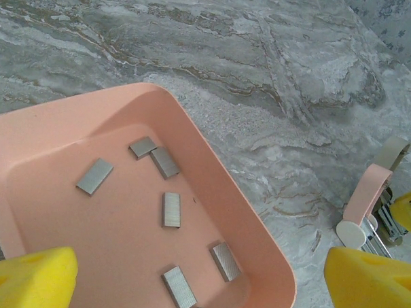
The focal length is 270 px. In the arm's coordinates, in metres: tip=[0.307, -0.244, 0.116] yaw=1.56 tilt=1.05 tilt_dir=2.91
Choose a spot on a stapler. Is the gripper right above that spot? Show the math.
Stapler: pixel (368, 195)
Where the gripper would land: (146, 292)
Gap right in the picture ≈ 0.168 m
Gap up in the picture ≈ 0.074 m
Picture right, in the arm's axes = (cos(yaw), sin(yaw)) = (cos(1.56), sin(1.56)) = (0.011, 1.000)
Picture up, in the arm's axes = (-sin(yaw), cos(yaw)) = (-1.000, 0.011)
Move = gap right × picture right + gap up × picture up = 0.168 × (0.011, 1.000) + 0.074 × (-1.000, 0.011) = (-0.072, 0.169) m
Target = tip + move = (0.307, -0.244) + (-0.072, 0.169) = (0.235, -0.075) m
Distance to move = √((-0.072)² + 0.169²) = 0.184 m
Lined up (within 0.02 m)? 0.184 ≥ 0.02, so no
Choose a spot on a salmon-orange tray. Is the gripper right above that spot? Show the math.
Salmon-orange tray: pixel (58, 112)
Where the gripper would land: (146, 292)
Gap right in the picture ≈ -0.074 m
Gap up in the picture ≈ 0.096 m
Picture right, in the arm's axes = (cos(yaw), sin(yaw)) = (cos(1.56), sin(1.56)) = (0.011, 1.000)
Picture up, in the arm's axes = (-sin(yaw), cos(yaw)) = (-1.000, 0.011)
Move = gap right × picture right + gap up × picture up = -0.074 × (0.011, 1.000) + 0.096 × (-1.000, 0.011) = (-0.097, -0.073) m
Target = tip + move = (0.307, -0.244) + (-0.097, -0.073) = (0.210, -0.317) m
Distance to move = √((-0.097)² + (-0.073)²) = 0.121 m
Lined up (within 0.02 m)? 0.121 ≥ 0.02, so no
